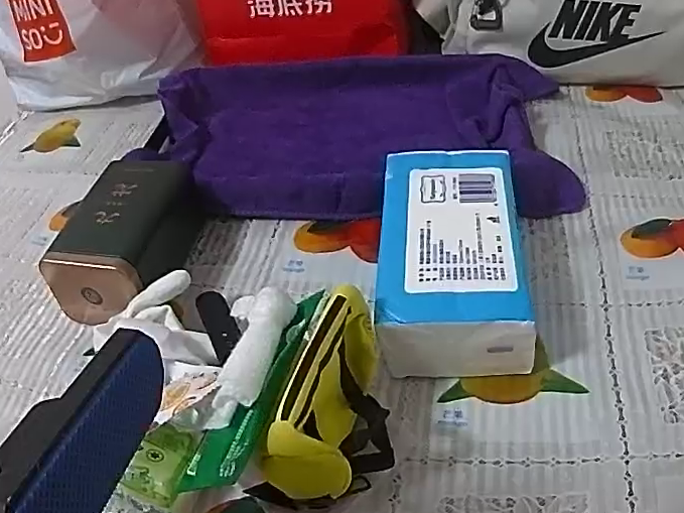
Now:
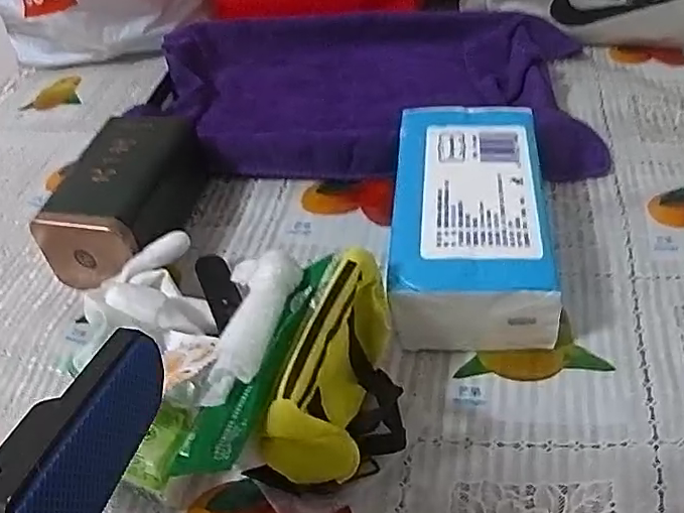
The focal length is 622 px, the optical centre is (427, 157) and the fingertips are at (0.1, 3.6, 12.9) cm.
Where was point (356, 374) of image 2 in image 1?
[347, 399]
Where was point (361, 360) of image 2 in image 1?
[351, 386]
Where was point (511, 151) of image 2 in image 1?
[488, 191]
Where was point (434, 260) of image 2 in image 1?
[417, 294]
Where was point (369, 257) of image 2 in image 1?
[357, 292]
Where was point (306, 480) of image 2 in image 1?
[303, 495]
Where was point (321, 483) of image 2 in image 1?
[317, 498]
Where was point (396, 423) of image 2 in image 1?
[384, 443]
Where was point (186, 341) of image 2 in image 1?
[190, 371]
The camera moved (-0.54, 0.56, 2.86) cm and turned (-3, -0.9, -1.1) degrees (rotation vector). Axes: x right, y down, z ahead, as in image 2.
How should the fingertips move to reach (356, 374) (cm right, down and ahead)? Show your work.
In image 1: (347, 399)
Lens distortion: too large to triangulate
Depth by eye: about 27.9 cm
Right of the camera: about -3.4 cm
Down from the camera: about 10.2 cm
From the fingertips = (right, down, depth) - fingertips = (-3.4, 10.2, 27.9) - (0.1, 3.6, 12.9) = (-3.5, 6.6, 15.0) cm
Would closing now pinch that exact spot? no
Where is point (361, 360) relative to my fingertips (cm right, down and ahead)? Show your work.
In image 1: (351, 386)
Lens distortion: too large to triangulate
Depth by eye: about 28.8 cm
Right of the camera: about -3.2 cm
Down from the camera: about 9.8 cm
From the fingertips = (right, down, depth) - fingertips = (-3.2, 9.8, 28.8) - (0.1, 3.6, 12.9) = (-3.3, 6.2, 15.9) cm
Would closing now pinch that exact spot? no
